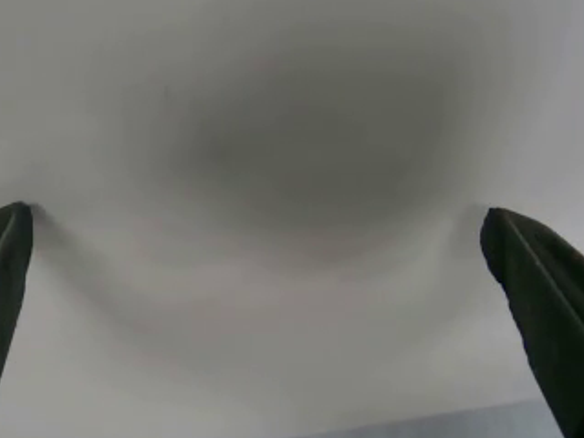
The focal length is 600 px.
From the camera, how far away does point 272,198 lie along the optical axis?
0.16 metres

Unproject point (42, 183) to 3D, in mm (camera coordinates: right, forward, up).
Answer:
(-63, 143, 9)

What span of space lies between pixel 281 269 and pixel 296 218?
0.067 ft

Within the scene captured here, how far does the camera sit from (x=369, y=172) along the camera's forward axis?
156mm

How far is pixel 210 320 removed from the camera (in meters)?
0.19

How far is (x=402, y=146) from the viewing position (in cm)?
15.2

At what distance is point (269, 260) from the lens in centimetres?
17.3

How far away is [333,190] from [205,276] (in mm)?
46

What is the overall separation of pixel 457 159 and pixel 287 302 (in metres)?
0.07

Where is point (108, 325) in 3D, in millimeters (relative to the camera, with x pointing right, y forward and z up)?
(-59, 184, -34)

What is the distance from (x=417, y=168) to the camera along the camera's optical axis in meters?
0.16

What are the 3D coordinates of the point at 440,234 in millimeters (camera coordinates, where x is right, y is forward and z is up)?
(41, 174, -5)

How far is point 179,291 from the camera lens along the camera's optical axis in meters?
0.18

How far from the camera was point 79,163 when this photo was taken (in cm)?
14.1

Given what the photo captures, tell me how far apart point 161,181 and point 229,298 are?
0.05 meters

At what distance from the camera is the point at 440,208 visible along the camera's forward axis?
168 mm

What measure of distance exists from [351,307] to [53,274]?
9.2 centimetres

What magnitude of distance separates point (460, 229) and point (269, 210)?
0.181 ft
